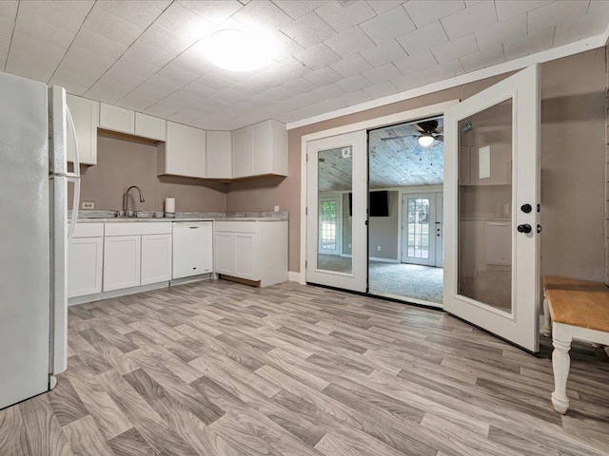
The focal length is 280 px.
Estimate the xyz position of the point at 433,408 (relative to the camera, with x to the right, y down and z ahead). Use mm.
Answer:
(640, 900, 1377)

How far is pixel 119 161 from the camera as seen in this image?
3.81 meters

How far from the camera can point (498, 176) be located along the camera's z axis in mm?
2344

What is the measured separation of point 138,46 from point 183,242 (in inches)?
92.3

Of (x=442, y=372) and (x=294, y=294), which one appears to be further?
(x=294, y=294)

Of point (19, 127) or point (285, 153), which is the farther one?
point (285, 153)

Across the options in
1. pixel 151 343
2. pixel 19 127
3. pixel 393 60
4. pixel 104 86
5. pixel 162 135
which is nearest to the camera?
pixel 19 127

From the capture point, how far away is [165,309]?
2.86 m

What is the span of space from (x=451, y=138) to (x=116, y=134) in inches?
162

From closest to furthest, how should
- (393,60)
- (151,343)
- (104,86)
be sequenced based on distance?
(151,343)
(393,60)
(104,86)

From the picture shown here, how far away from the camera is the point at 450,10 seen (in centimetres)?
186

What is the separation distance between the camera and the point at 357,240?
11.4 ft

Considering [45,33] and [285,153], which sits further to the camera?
[285,153]

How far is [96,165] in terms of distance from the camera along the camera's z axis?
11.8 feet

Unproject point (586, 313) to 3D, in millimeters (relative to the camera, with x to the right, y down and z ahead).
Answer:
(1448, 442, 1424)

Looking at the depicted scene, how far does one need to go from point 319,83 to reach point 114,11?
69.2 inches

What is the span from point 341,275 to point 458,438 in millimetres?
2455

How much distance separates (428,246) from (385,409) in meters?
5.89

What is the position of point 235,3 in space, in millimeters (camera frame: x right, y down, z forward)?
(-439, -1433, 1767)

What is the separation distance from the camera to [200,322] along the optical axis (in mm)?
2508

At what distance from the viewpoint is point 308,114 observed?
380 cm

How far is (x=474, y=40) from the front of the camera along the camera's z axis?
2.16 meters

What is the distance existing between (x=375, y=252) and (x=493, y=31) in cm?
599
